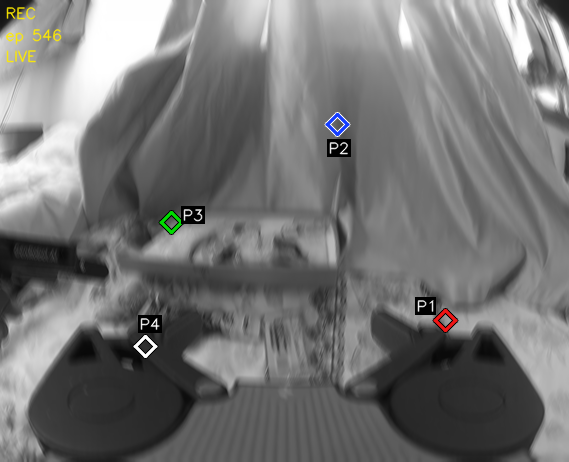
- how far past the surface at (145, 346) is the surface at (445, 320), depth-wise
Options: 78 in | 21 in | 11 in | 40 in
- 11 in
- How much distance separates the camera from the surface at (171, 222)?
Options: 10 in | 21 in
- 21 in
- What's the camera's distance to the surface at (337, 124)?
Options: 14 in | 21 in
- 21 in
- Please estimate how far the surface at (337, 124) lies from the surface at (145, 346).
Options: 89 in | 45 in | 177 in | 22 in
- 22 in
